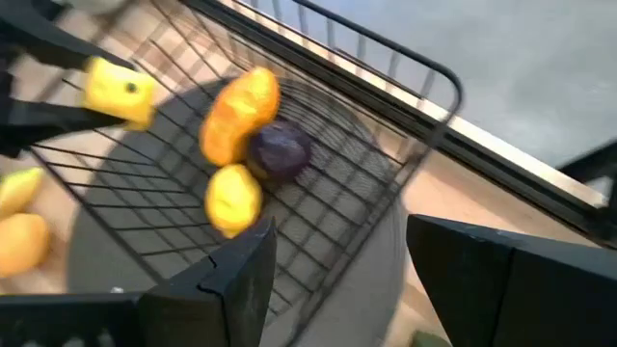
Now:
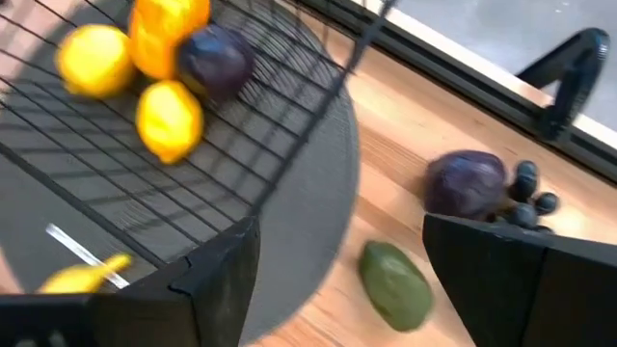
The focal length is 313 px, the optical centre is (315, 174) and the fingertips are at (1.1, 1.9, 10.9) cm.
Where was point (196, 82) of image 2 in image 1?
[259, 167]
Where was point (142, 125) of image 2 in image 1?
[212, 205]
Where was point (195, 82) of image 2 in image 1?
[258, 167]
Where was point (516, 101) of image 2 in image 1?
[564, 198]
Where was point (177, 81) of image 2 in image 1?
[243, 166]
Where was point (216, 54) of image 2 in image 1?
[279, 144]
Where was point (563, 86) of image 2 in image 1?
[614, 185]
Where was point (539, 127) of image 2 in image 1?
[592, 226]
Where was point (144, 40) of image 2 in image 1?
[219, 132]
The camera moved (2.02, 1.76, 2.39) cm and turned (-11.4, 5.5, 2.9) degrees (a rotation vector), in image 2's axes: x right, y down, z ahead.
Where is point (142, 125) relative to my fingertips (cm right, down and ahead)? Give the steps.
Match in image 1: (212, 205)
Lens distortion: small
Corrected for the turn = (212, 205) rotated by (11.4, -5.5, -2.9) degrees = (178, 149)
Parallax in x = 178 - 142 = 36 px
Pixels from centre = 178 - 315 = -137 px
Depth = (focal length * move right - pixels from centre * move ahead) / parallax = (313 * 2.02 - (-137) * 2.39) / 36 = (632.26 - (-327.43)) / 36 = 959.69 / 36 = 26.7 cm
Right of the camera = (x - centre x) * depth / focal length = (142 - 315) * 26.7 / 313 = -14.8 cm
Down from the camera = (y - centre y) * depth / focal length = (125 - 174) * 26.7 / 313 = -4.2 cm
From the fingertips = (right, down, depth) - fingertips = (-14.8, -4.2, 26.7) - (1.1, 1.9, 10.9) = (-15.9, -6.1, 15.8) cm
Between the fingers? no
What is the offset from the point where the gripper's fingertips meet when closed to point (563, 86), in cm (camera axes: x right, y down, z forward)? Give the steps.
Match in image 1: (614, 185)
Lens distortion: small, but the shift is too small to rely on once the turn is undone
Depth ~ 24.9 cm
Right of the camera ~ 20.0 cm
Down from the camera ~ -7.1 cm
From the fingertips = (right, down, depth) - fingertips = (20.0, -7.1, 24.9) - (1.1, 1.9, 10.9) = (18.9, -9.0, 14.0) cm
Between the fingers? no
